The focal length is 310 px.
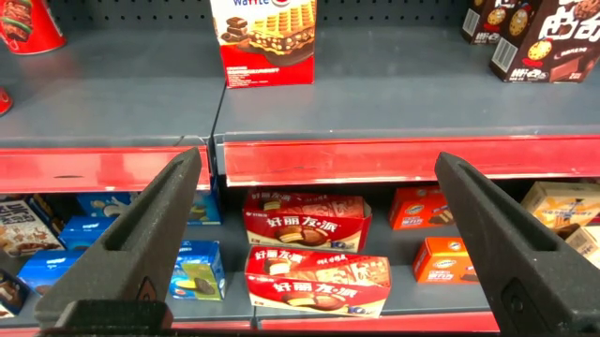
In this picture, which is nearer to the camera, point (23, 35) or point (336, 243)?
point (23, 35)

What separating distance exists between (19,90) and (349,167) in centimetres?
35.3

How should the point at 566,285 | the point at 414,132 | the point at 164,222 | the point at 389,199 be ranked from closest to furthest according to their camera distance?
the point at 566,285 < the point at 164,222 < the point at 414,132 < the point at 389,199

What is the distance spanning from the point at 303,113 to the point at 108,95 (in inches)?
7.96

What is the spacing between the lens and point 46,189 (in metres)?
0.263

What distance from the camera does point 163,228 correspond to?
8.9 cm

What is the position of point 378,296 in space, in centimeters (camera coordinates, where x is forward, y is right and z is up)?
(47.5, 12.0, -19.9)

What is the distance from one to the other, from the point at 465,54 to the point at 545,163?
0.584ft

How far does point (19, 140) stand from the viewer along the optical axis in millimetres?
255

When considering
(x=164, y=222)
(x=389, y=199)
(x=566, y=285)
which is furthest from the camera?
(x=389, y=199)

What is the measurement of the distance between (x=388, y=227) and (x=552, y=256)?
23.71 inches

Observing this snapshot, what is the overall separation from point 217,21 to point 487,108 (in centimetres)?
26.6

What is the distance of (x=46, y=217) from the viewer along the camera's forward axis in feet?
1.817

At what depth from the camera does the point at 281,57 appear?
0.304 metres

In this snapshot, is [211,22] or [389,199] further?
[389,199]

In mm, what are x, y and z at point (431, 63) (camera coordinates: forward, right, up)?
(370, 158, 125)

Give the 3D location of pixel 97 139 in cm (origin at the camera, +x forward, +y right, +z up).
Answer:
(25.6, -16.9, 2.4)

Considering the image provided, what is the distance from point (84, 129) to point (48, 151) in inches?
1.24

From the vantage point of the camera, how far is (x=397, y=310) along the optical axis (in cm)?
53.3

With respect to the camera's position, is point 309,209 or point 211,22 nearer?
point 211,22

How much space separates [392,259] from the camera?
1.972 ft

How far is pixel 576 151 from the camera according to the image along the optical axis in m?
0.276

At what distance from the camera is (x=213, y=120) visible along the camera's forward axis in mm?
278
